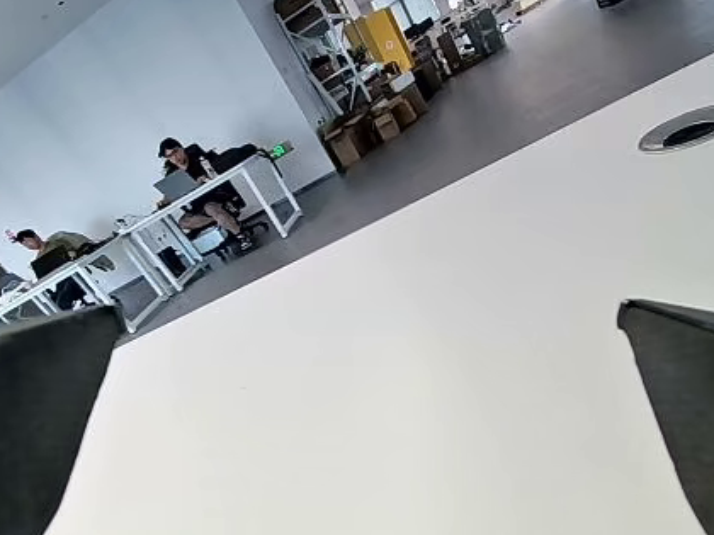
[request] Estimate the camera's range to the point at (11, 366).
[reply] 73 mm
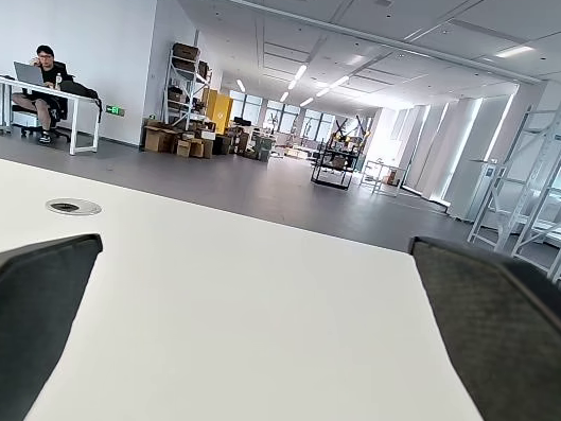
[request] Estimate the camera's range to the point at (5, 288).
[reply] 56 mm
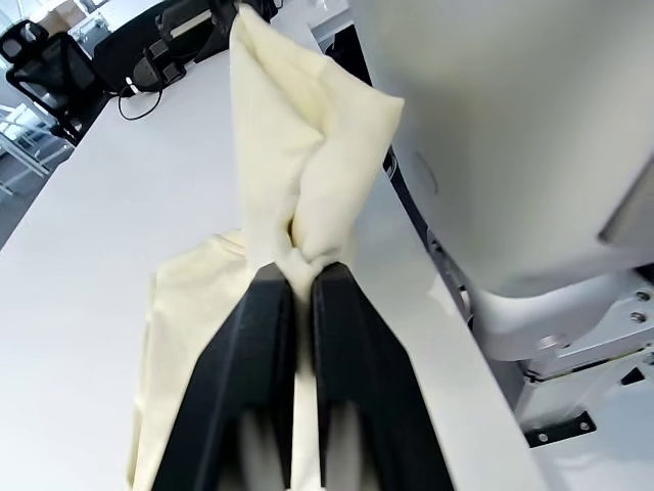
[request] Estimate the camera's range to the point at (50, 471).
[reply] 235 mm
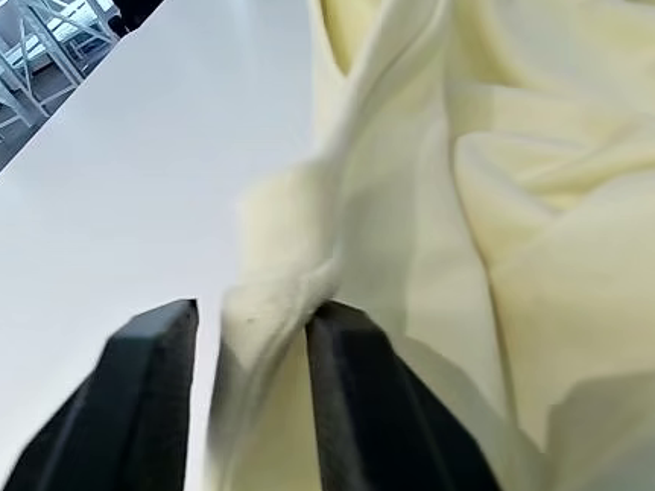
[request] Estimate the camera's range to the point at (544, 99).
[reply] 194 mm
